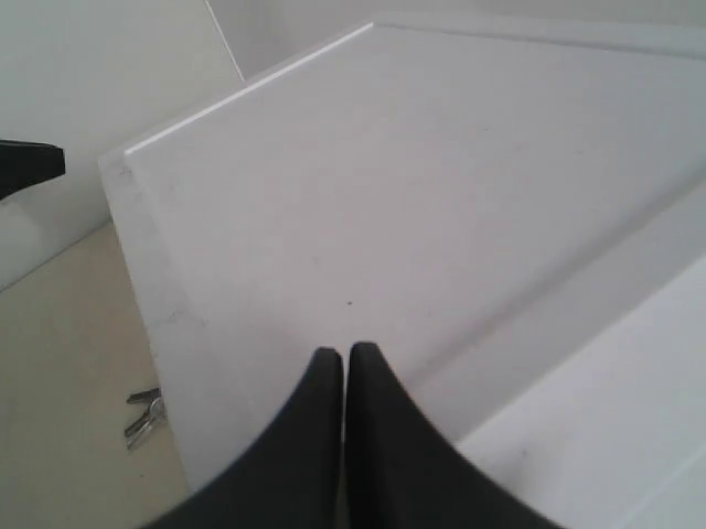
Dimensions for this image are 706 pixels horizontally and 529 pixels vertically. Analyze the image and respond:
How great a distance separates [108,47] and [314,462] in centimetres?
80.2

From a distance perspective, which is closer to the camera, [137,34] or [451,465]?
[451,465]

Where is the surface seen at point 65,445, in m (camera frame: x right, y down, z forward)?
(-0.251, 0.180, 0.482)

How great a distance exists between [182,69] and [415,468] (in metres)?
0.863

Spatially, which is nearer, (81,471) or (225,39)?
(81,471)

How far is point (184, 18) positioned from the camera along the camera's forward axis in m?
0.828

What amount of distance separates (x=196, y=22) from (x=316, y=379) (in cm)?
86.3

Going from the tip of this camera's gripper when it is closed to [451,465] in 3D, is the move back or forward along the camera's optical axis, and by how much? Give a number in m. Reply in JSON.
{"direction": "back", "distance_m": 0.046}

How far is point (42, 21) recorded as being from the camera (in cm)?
68.2

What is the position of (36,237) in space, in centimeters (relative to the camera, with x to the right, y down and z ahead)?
(-43.2, -0.4, 75.3)

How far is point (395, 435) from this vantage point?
82 mm

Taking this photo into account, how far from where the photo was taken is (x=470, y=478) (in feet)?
0.231

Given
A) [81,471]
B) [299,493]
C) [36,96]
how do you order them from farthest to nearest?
1. [36,96]
2. [81,471]
3. [299,493]

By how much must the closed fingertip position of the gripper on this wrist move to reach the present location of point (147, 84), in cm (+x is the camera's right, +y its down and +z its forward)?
(-29.7, -25.9, 67.7)

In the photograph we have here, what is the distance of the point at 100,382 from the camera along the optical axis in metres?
0.531

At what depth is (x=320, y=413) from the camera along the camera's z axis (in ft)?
0.287

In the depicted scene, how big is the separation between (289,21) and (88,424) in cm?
57.1

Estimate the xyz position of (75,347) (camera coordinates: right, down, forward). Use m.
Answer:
(-0.299, 0.116, 0.594)

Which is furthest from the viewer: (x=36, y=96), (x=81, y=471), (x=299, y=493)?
(x=36, y=96)

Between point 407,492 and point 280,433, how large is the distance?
2.3 cm

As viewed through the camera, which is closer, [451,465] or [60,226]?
[451,465]

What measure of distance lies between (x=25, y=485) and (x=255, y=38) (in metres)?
0.669

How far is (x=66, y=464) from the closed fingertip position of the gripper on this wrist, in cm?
44.8

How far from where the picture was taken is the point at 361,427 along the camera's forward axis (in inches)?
3.64

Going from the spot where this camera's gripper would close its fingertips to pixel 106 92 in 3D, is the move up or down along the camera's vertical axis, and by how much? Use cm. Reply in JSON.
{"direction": "up", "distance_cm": 23.7}

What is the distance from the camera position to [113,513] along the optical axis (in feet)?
1.327

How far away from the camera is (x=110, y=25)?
0.743m
